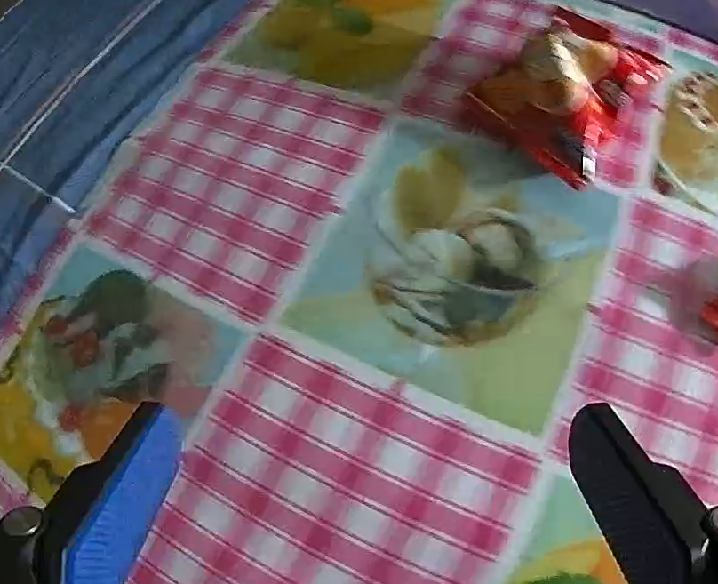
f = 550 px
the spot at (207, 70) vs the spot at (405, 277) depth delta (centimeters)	7.4
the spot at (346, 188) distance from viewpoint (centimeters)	24.6
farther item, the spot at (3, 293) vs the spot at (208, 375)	spot at (3, 293)
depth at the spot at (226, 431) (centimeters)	20.6
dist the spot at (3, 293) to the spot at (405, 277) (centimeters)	21.5
